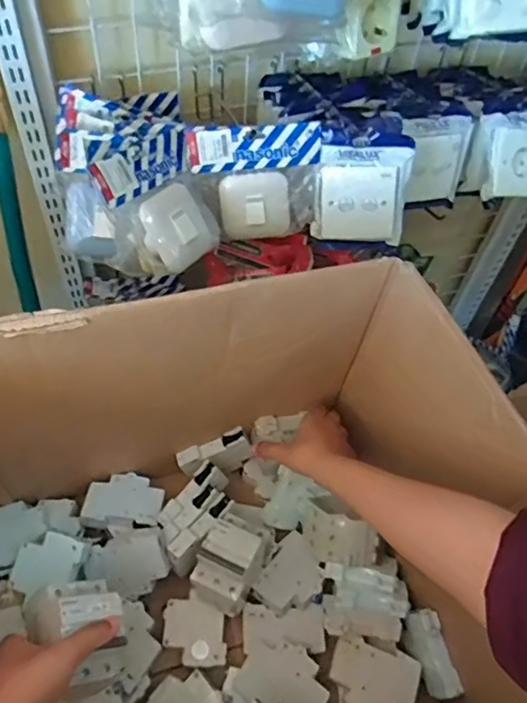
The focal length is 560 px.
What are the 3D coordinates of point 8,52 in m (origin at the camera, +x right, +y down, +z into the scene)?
(-0.277, -0.326, 0.607)

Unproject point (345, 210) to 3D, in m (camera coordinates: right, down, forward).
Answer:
(0.095, -0.164, 0.647)

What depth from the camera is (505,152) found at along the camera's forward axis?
72.8 cm

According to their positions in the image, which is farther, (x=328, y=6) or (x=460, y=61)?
(x=460, y=61)

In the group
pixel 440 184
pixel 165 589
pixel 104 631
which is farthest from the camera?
pixel 440 184

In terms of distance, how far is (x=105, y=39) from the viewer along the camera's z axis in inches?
27.44

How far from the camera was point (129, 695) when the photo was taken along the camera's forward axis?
1.718 feet

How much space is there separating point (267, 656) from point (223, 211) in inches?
18.97

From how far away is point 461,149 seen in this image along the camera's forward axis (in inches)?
28.91

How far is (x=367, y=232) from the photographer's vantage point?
66.1cm

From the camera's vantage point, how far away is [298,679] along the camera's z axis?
541 mm

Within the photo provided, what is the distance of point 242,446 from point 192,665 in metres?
0.230

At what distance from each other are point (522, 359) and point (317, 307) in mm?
1194

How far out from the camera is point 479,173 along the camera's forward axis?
0.761 m

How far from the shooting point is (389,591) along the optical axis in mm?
580

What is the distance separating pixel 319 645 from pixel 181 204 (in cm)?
48.1

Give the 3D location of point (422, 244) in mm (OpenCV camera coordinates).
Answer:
(374, -252, 1311)

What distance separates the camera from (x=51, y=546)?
55.6 cm

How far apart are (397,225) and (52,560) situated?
0.522 m

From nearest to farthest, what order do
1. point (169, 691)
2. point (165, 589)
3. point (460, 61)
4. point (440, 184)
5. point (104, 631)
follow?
point (104, 631)
point (169, 691)
point (165, 589)
point (440, 184)
point (460, 61)

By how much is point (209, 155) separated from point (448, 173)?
33.0 centimetres

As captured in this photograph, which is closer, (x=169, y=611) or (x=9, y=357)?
(x=9, y=357)

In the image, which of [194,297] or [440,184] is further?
[440,184]
